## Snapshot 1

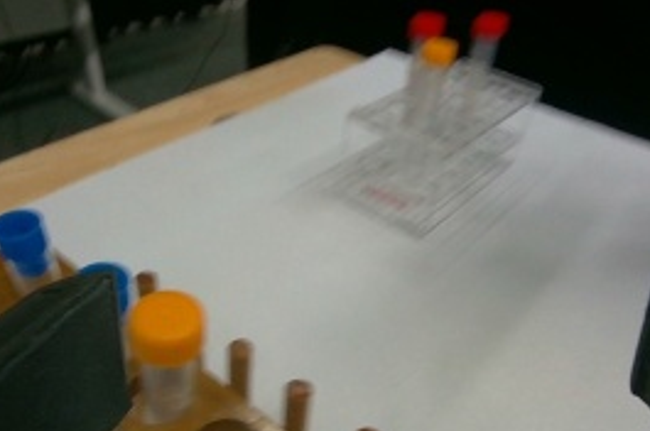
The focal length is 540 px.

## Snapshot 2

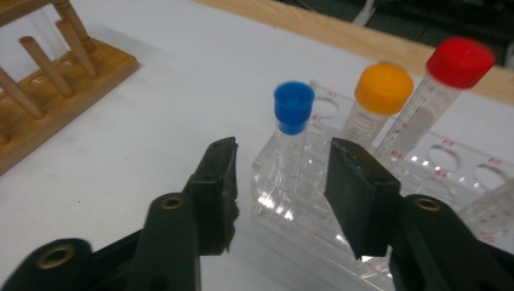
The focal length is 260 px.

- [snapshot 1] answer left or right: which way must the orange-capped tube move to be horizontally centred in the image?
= right
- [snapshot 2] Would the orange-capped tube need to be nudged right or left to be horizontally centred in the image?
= left
